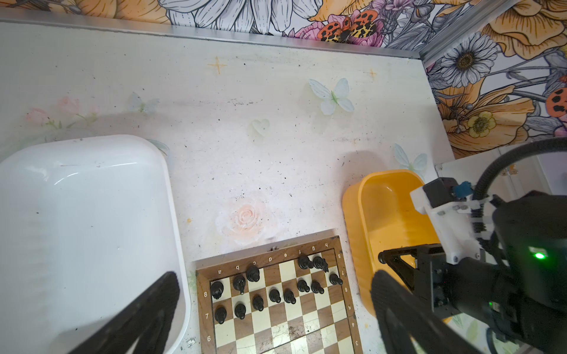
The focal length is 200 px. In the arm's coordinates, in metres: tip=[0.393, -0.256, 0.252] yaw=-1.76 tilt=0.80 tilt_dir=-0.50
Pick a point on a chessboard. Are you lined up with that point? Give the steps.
Chessboard: at (260, 314)
Where the gripper would land if lowered vertically: (229, 250)
Error right in the image ~ 0.048 m
Error up in the image ~ -0.082 m
Image right, in the arm's axes = (cos(yaw), sin(yaw)) = (cos(-1.76), sin(-1.76)) = (-0.188, -0.982)
Image up, in the arm's axes = (-sin(yaw), cos(yaw)) = (0.982, -0.188)
Move = error right * image right + error up * image up = 0.048 * (-0.188, -0.982) + (-0.082) * (0.982, -0.188) = (-0.090, -0.032) m
New position = tip + move = (0.393, -0.256) + (-0.090, -0.032) = (0.303, -0.288) m
Distance to move = sqrt((-0.090)**2 + (-0.032)**2) = 0.096 m
Lined up (within 0.02 m)? 0.096 >= 0.02, so no
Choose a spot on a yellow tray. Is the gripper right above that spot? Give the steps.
Yellow tray: at (384, 223)
Where the gripper would land if lowered vertically: (229, 250)
Error right in the image ~ 0.307 m
Error up in the image ~ 0.039 m
Image right, in the arm's axes = (cos(yaw), sin(yaw)) = (cos(-1.76), sin(-1.76)) = (-0.188, -0.982)
Image up, in the arm's axes = (-sin(yaw), cos(yaw)) = (0.982, -0.188)
Move = error right * image right + error up * image up = 0.307 * (-0.188, -0.982) + 0.039 * (0.982, -0.188) = (-0.019, -0.309) m
New position = tip + move = (0.393, -0.256) + (-0.019, -0.309) = (0.374, -0.565) m
Distance to move = sqrt((-0.019)**2 + (-0.309)**2) = 0.310 m
Lined up (within 0.02 m)? 0.310 >= 0.02, so no
